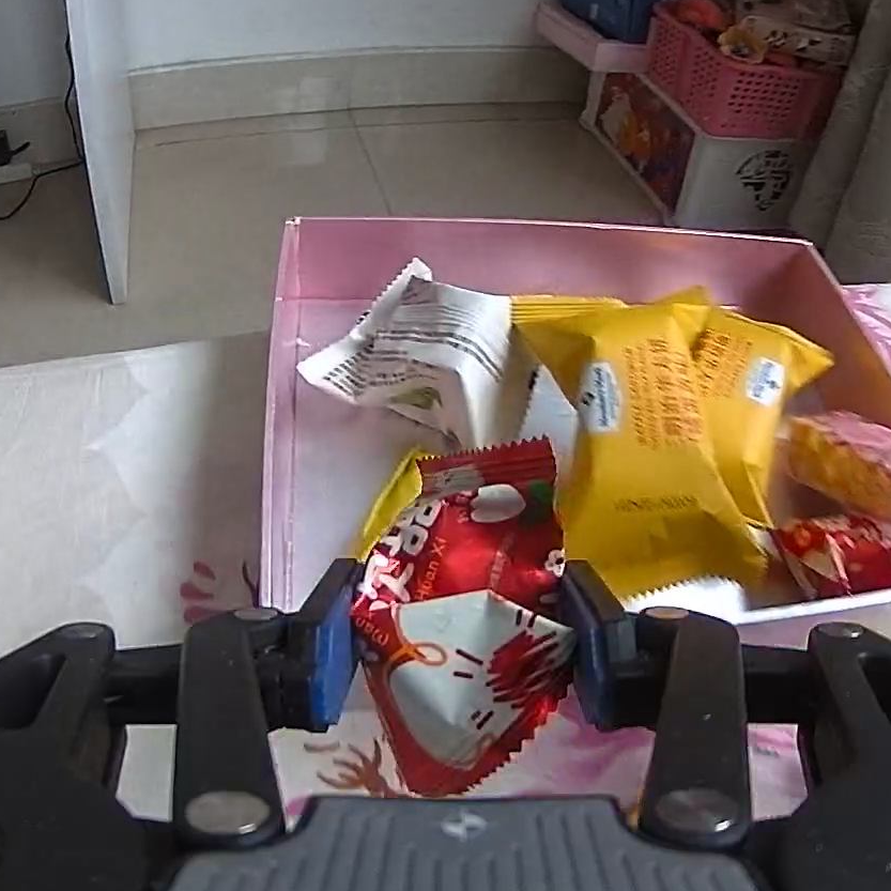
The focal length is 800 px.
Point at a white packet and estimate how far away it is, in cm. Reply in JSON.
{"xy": [433, 356], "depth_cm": 27.7}
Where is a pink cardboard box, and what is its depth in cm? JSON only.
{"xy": [333, 458], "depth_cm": 29.9}
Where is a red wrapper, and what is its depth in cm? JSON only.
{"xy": [843, 554], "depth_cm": 25.3}
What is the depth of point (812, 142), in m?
0.949
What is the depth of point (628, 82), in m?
1.072
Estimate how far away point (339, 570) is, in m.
0.136
